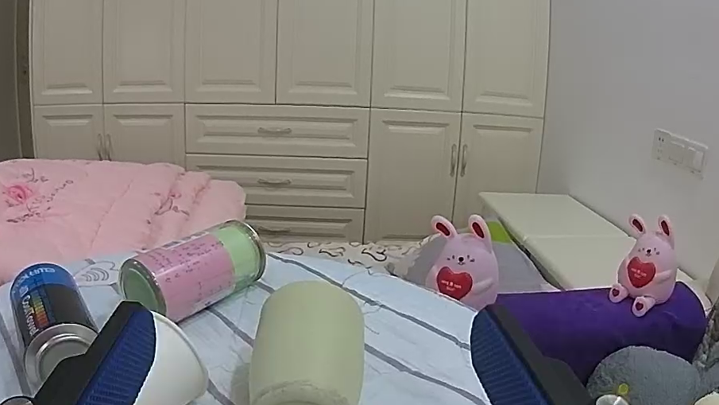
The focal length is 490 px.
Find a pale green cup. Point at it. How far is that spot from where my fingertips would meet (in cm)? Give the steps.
Where the fingertips would meet: pixel (314, 318), depth ≈ 12.9 cm
Pale green cup: pixel (308, 350), depth ≈ 28.1 cm
Forward = object depth − fingertip depth = 28.1 − 12.9 = 15.2 cm
Right of the fingertips ≈ -0.2 cm
Down from the fingertips ≈ 6.3 cm
Distance = √(forward² + right² + down²) = √(15.2² + (-0.2)² + 6.3²) = 16.5 cm
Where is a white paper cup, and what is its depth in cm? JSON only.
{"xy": [175, 382], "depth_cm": 27.6}
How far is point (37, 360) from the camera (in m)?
0.280
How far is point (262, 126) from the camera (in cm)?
203.8
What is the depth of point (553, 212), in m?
1.526
